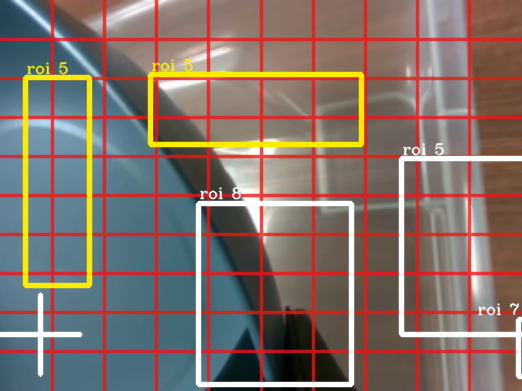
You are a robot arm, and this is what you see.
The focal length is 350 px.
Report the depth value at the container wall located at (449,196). 0.218 meters.
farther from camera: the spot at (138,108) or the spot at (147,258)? It's the spot at (147,258).
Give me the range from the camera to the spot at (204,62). I'd say 0.322 meters.
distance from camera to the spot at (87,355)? I'd say 0.143 meters.
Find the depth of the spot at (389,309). Its depth is about 0.230 meters.
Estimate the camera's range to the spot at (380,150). It's 0.242 meters away.
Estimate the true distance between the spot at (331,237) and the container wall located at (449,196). I'd say 0.085 meters.
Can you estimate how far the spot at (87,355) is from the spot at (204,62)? Straight line: 0.257 meters.
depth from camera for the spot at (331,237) Roughly 0.255 meters from the viewpoint.
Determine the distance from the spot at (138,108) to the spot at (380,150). That's roughly 0.205 meters.
